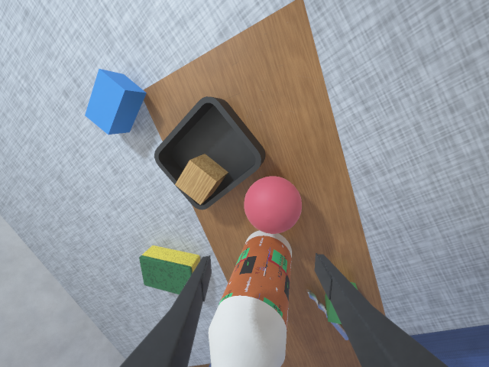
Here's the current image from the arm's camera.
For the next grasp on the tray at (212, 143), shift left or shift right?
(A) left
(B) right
A
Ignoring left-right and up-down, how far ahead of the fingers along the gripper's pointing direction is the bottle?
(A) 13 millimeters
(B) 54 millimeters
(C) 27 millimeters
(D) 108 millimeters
A
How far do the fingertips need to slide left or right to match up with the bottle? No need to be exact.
5 millimeters to the left
